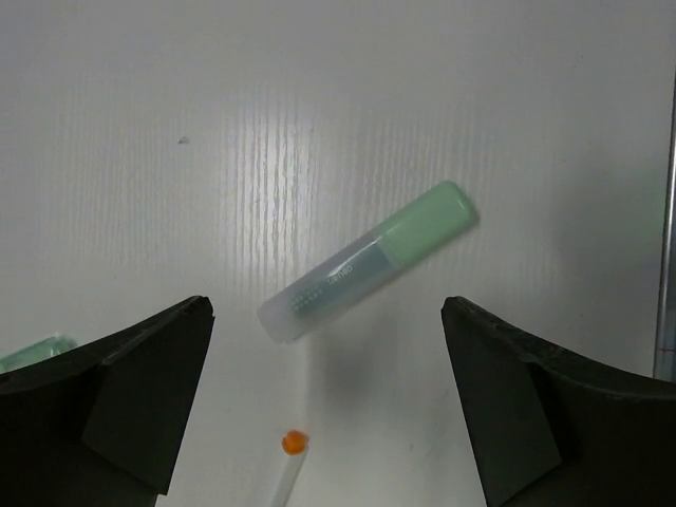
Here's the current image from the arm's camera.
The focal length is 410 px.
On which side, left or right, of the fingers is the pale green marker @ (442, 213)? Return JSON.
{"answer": "right"}
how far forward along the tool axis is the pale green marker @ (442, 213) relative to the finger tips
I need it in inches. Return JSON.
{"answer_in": 2.3}
